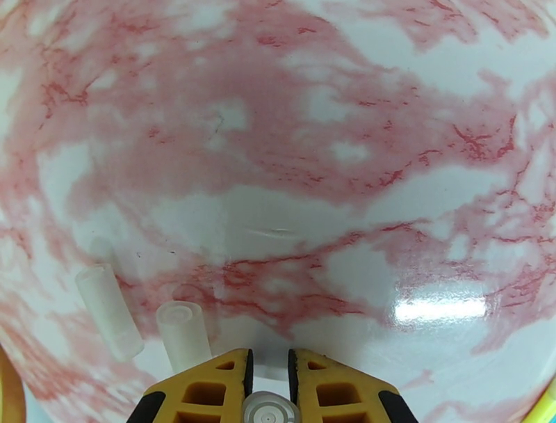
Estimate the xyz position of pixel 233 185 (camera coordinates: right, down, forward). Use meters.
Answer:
(-0.010, -0.008, 0.077)

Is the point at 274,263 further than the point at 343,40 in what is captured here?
Yes

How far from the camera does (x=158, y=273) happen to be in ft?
0.295

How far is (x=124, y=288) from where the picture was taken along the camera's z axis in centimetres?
9.5

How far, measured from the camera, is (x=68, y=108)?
0.078 meters

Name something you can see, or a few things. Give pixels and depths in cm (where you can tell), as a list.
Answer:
- loose cap [110, 310]: 9.0 cm
- clear cap [272, 412]
- tabletop [278, 139]: 7.1 cm

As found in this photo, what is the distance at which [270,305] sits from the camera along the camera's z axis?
0.281 feet

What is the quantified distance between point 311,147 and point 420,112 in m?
0.030

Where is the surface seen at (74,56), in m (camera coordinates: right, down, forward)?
(-0.070, -0.056, 0.072)

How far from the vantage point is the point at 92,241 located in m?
0.092

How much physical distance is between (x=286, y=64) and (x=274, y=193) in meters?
0.033

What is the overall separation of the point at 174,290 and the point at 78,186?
0.050 m

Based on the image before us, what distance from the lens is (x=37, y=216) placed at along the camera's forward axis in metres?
0.096

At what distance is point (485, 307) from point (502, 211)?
0.033 metres

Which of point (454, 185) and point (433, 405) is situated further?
point (433, 405)

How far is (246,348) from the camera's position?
86 mm

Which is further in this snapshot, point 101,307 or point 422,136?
point 101,307

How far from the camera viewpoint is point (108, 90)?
7.4cm
